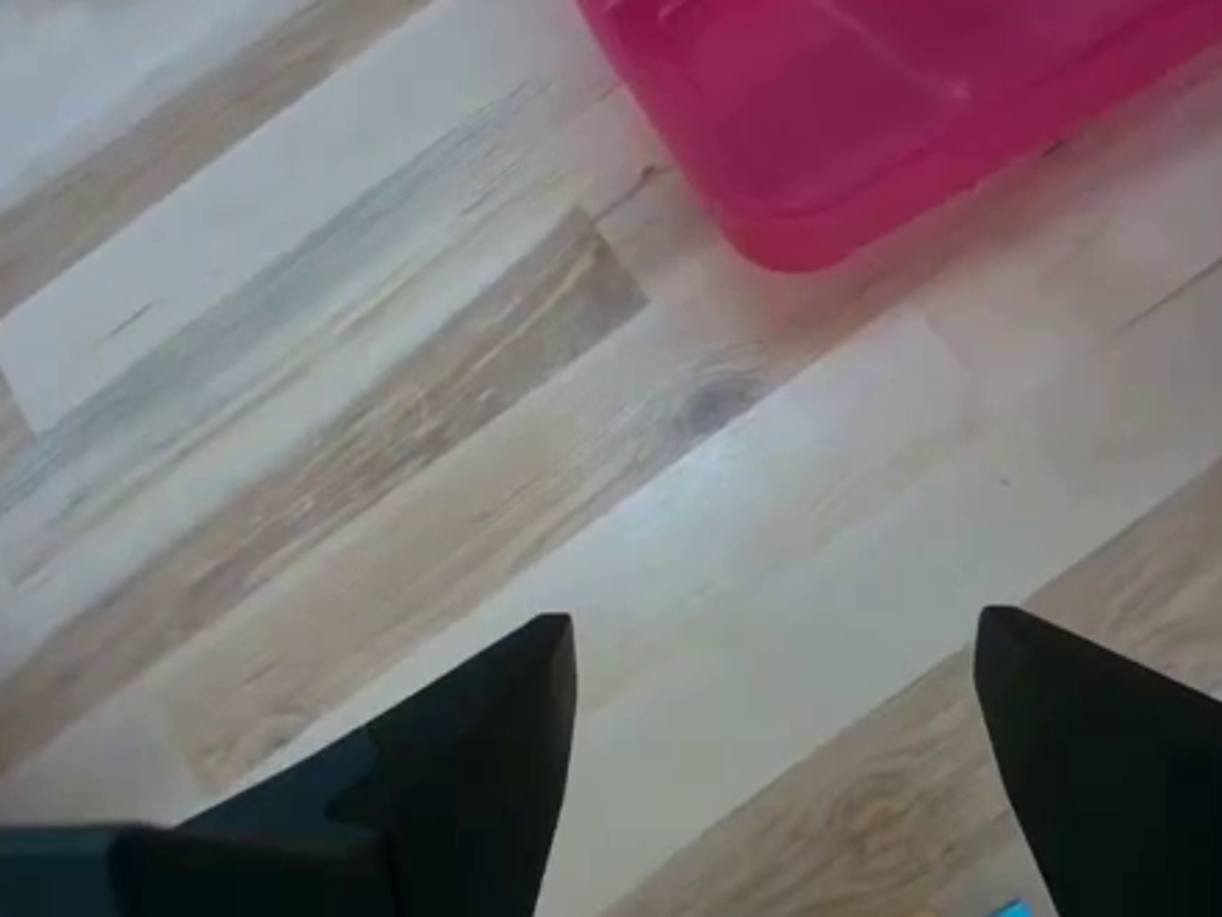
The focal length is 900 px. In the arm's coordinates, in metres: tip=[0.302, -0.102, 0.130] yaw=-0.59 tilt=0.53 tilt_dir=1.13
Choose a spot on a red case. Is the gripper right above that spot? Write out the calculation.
Red case: at (840, 98)
Spot straight below the gripper: (773, 649)
Gap right in the image ~ 0.024 m
Gap up in the image ~ 0.162 m
Image right, in the arm's axes = (cos(yaw), sin(yaw)) = (cos(-0.59), sin(-0.59)) = (0.831, -0.556)
Image up, in the arm's axes = (-sin(yaw), cos(yaw)) = (0.556, 0.831)
Move = gap right * image right + gap up * image up = 0.024 * (0.831, -0.556) + 0.162 * (0.556, 0.831) = (0.110, 0.121) m
New position = tip + move = (0.302, -0.102) + (0.110, 0.121) = (0.412, 0.019) m
Length of the move = sqrt(0.110**2 + 0.121**2) = 0.164 m
Lined up (within 0.02 m)? 0.164 >= 0.02, so no
